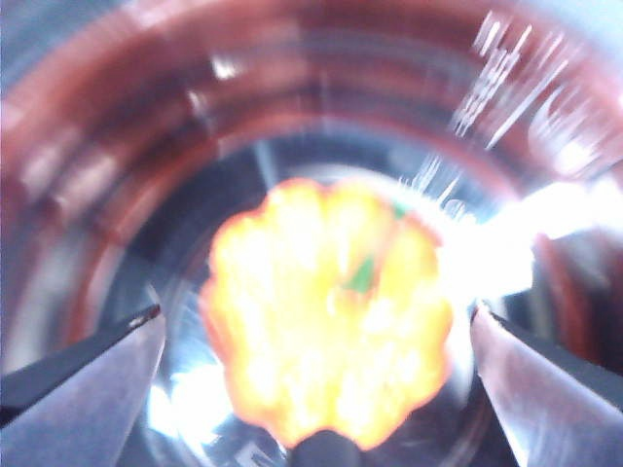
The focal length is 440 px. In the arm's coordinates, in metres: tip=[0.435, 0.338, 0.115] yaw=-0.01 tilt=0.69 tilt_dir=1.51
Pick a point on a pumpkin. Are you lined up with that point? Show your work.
Pumpkin: at (326, 326)
Where the gripper would land if it went straight down: (318, 316)
Error right in the image ~ 0.001 m
Error up in the image ~ -0.004 m
Image right, in the arm's axes = (cos(yaw), sin(yaw)) = (cos(-0.01), sin(-0.01)) = (1.000, -0.010)
Image up, in the arm's axes = (-sin(yaw), cos(yaw)) = (0.010, 1.000)
Move = error right * image right + error up * image up = 0.001 * (1.000, -0.010) + (-0.004) * (0.010, 1.000) = (0.001, -0.004) m
Goal = tip + move = (0.435, 0.338) + (0.001, -0.004) = (0.436, 0.334) m
Distance to move = sqrt(0.001**2 + (-0.004)**2) = 0.004 m
Lined up (within 0.02 m)? 0.004 < 0.02, so yes
